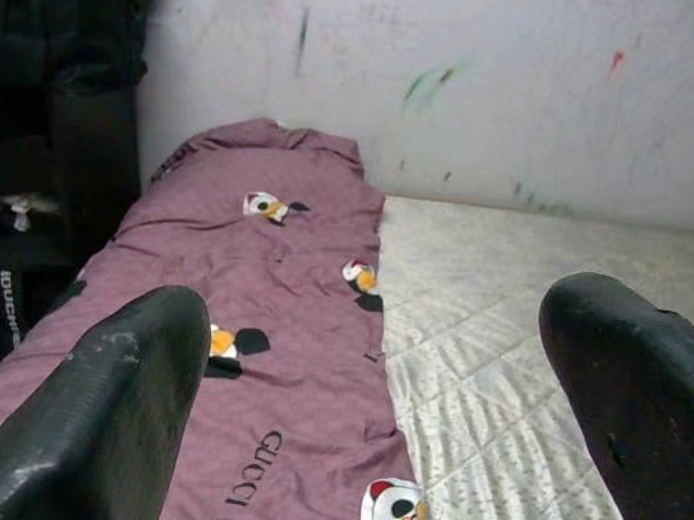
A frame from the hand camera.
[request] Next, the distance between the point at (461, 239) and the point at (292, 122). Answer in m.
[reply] About 0.487 metres, straight-line.
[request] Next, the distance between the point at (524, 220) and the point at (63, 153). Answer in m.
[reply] About 0.998 metres, straight-line.
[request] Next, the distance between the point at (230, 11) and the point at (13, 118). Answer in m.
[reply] About 0.510 metres, straight-line.
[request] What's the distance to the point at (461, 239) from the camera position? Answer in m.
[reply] 1.156 metres or so.
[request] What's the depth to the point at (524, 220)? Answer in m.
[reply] It's 1.301 metres away.
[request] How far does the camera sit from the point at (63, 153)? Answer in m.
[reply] The point at (63, 153) sits about 0.993 metres away.
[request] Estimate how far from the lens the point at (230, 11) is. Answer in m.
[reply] It's roughly 1.200 metres from the lens.
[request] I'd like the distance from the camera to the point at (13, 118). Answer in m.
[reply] 0.941 metres, roughly.
